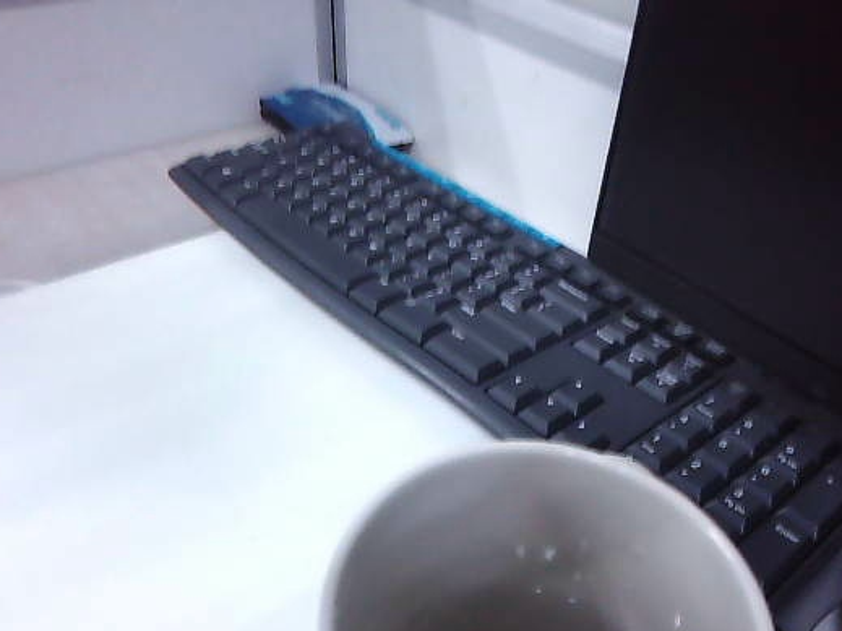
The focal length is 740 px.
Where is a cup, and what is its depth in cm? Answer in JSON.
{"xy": [550, 563], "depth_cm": 18.0}
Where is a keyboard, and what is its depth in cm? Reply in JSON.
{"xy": [555, 352], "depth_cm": 34.6}
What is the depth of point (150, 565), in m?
0.278
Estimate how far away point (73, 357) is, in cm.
36.4
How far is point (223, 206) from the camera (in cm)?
44.7
